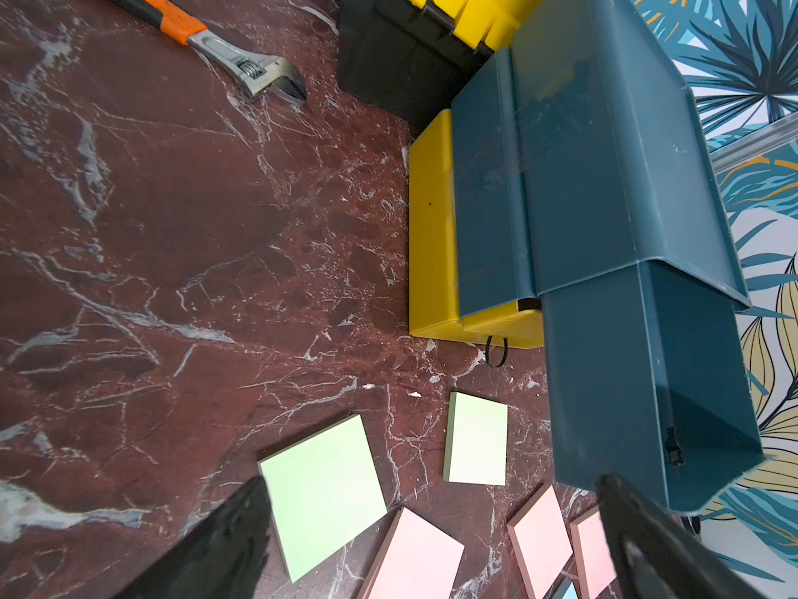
### If the frame were rotated by one half-turn, where would the pink note at column 536, row 527 sit relative to the green sticky note at column 320, row 477, left or right?
left

### Turning the picture a quarter turn clockwise, is the pink note at column 536, row 527 then above or below the green sticky note at column 320, row 477?
below

